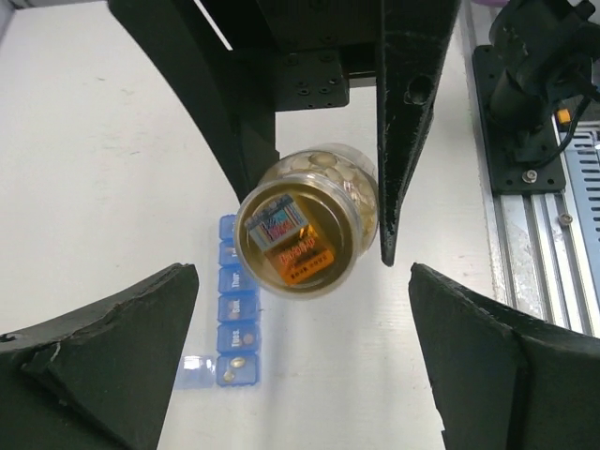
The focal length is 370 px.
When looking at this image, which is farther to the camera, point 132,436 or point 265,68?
point 265,68

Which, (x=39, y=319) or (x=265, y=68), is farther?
(x=39, y=319)

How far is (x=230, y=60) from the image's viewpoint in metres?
0.137

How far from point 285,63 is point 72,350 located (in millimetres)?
126

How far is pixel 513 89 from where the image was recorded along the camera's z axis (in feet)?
1.164

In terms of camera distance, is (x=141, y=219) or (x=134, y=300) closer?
(x=134, y=300)

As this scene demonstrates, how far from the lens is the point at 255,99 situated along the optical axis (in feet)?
0.525

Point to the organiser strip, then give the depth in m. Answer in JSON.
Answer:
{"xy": [238, 305], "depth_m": 0.359}

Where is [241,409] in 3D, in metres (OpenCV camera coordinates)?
(-0.056, 0.171, 0.345)

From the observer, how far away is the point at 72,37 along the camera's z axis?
1.856 feet

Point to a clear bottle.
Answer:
[302,230]

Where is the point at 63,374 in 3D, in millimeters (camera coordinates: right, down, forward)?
(-45, 28, 70)

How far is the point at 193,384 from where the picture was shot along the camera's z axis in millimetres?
359

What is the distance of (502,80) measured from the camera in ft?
1.209

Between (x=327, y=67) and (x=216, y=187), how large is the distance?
0.304m

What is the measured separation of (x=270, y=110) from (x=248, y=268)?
3.66 inches

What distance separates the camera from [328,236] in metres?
0.112

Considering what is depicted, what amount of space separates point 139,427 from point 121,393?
0.67 inches

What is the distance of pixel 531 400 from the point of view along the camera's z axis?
69mm
